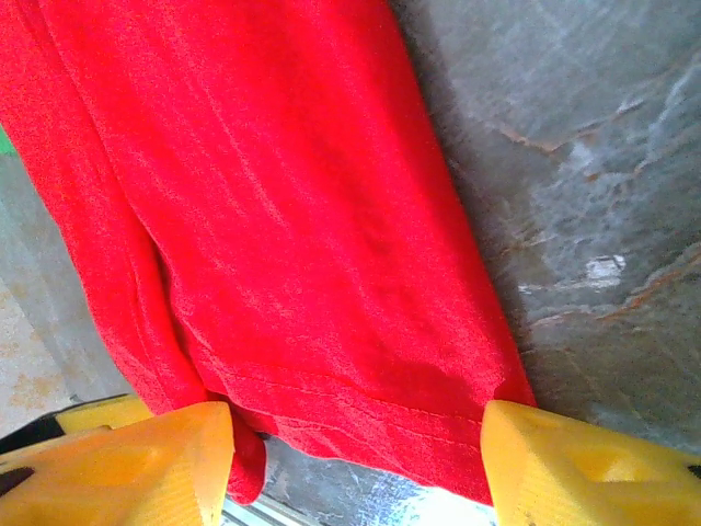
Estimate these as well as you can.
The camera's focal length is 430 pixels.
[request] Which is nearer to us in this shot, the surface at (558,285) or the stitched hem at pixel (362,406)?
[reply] The surface at (558,285).
